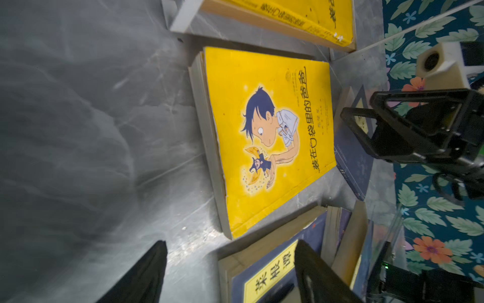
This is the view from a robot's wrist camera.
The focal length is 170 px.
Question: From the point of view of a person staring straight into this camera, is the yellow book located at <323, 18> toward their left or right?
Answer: left

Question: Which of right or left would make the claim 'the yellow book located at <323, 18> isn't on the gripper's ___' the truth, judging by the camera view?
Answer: left

